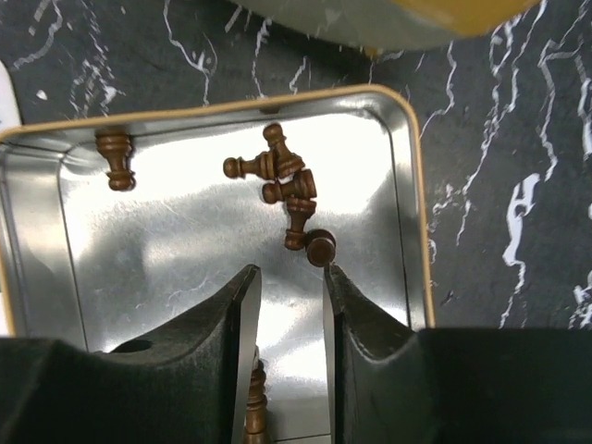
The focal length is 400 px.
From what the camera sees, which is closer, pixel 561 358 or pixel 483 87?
pixel 561 358

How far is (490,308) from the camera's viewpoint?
224 mm

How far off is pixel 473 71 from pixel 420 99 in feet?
0.106

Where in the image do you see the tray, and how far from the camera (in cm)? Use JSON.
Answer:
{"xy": [186, 222], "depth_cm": 22.1}

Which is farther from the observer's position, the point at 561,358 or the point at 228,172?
the point at 228,172

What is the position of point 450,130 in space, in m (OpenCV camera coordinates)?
(0.084, -0.050, 0.217)

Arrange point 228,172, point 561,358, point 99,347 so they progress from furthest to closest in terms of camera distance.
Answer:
point 99,347
point 228,172
point 561,358

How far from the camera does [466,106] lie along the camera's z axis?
0.707 ft

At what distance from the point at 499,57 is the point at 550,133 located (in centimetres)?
5.0

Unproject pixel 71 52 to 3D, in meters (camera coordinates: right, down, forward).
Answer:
(-0.120, -0.091, 0.219)

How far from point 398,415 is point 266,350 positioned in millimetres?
185

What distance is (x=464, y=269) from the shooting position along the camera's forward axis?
0.731ft

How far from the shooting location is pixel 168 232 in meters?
0.222

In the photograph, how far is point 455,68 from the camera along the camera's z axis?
214 millimetres

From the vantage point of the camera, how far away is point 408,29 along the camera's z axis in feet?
0.445

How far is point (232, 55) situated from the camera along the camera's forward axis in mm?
217

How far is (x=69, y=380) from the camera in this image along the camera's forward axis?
4.1 centimetres

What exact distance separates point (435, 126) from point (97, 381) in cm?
21.0
